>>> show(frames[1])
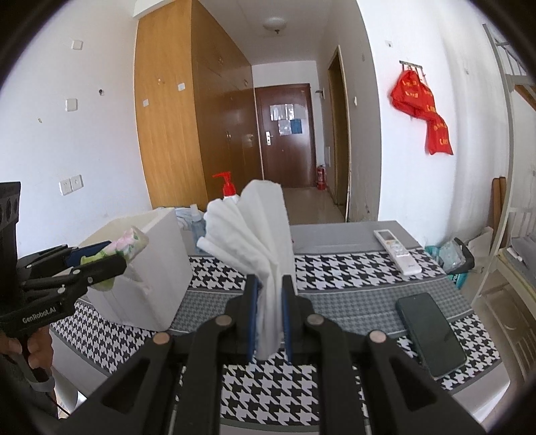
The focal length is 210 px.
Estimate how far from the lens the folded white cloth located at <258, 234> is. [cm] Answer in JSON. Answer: {"value_cm": 13.7}
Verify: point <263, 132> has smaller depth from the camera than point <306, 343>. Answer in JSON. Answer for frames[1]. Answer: {"value": false}
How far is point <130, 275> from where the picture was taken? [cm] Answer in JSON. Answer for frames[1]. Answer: {"value_cm": 23.0}
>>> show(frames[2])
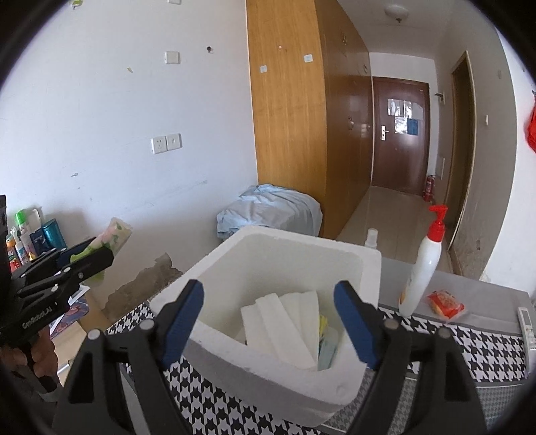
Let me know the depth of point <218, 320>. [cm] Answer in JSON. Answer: {"value_cm": 23.6}
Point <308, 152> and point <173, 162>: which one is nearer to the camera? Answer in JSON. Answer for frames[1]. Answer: {"value": "point <173, 162>"}
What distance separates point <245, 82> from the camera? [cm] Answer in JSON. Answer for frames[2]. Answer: {"value_cm": 124.2}
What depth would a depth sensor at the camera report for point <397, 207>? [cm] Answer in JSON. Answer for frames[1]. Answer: {"value_cm": 126.3}
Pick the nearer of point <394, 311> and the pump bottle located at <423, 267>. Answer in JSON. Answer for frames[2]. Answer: {"value": "pump bottle located at <423, 267>"}
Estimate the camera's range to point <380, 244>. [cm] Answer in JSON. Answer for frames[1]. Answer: {"value_cm": 46.1}
